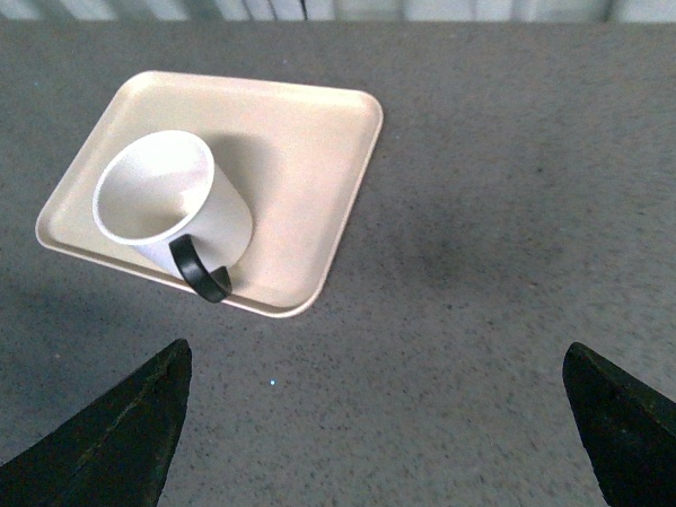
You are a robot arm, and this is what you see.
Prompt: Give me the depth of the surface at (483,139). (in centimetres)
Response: about 38.0 centimetres

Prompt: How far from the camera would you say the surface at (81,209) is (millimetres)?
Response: about 444 millimetres

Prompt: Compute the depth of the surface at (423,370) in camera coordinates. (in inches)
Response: about 12.1 inches

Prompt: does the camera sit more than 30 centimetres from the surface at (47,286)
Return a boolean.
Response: true

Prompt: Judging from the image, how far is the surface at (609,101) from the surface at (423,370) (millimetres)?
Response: about 274 millimetres

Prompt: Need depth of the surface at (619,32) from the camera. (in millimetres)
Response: about 398 millimetres

